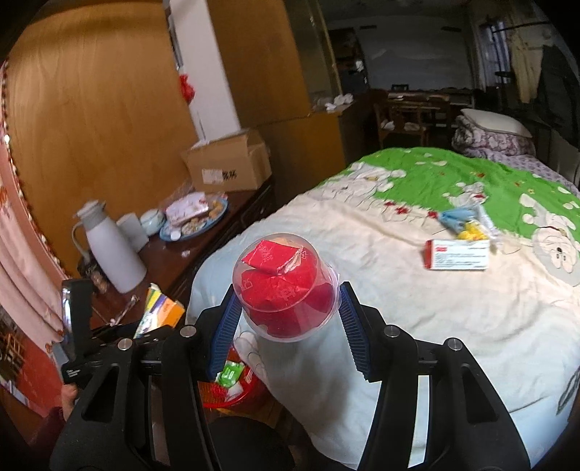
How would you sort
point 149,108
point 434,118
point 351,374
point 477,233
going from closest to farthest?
point 351,374 < point 477,233 < point 149,108 < point 434,118

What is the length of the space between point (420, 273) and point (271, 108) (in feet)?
3.347

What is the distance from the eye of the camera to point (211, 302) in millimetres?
383

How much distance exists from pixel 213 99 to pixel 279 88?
0.413 m

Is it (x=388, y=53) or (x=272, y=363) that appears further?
(x=388, y=53)

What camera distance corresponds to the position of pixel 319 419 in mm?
178

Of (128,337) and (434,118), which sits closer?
(128,337)

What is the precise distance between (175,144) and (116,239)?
0.724m

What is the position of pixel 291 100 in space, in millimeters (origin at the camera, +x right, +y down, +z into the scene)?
(1, -626, 939)

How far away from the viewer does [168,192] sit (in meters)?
1.027

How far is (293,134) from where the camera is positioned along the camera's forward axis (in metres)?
1.041

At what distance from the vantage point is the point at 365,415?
162 mm

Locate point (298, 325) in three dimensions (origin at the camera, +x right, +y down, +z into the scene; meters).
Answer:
(0.004, 0.045, 0.100)

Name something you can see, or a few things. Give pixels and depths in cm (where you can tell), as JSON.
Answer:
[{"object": "red bin", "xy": [235, 390], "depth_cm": 45.2}, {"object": "striped box", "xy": [160, 312], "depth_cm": 25.5}, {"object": "small red-and-white carton", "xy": [458, 256], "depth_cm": 26.4}, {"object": "clear plastic cup", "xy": [286, 286]}]

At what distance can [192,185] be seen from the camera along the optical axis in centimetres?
116.1

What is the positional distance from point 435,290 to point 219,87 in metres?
1.300

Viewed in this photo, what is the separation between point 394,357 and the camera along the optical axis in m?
0.057

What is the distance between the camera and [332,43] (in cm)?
285.5
